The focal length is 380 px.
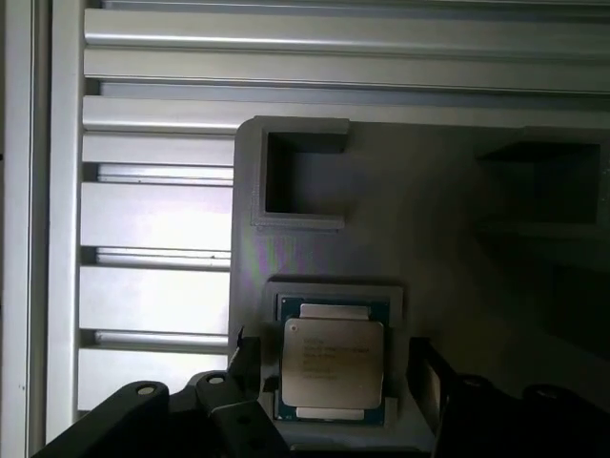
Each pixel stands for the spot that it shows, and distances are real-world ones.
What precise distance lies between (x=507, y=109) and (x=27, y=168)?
22.5 centimetres

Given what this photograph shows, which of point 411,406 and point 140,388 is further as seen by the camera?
point 411,406

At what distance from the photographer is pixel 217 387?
104mm

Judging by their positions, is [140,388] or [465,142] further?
[465,142]

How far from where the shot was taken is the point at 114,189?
0.176 metres

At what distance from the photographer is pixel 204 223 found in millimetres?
176

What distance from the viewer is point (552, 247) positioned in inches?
6.60

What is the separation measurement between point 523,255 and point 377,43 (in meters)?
0.117

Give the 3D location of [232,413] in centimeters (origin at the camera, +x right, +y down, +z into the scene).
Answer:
(-1.7, 4.2, 8.6)

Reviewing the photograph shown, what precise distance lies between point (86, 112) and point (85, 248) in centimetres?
6.4

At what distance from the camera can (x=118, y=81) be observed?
0.175m

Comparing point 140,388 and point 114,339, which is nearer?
point 140,388

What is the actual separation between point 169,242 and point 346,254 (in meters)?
0.083

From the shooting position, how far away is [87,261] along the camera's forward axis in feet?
0.589

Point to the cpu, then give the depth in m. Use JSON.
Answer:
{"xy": [334, 366], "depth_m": 0.156}

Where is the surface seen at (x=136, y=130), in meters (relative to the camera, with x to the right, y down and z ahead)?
(-0.080, -0.049, 0.177)

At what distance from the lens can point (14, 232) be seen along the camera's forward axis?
0.578 feet

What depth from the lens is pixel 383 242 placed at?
0.168m
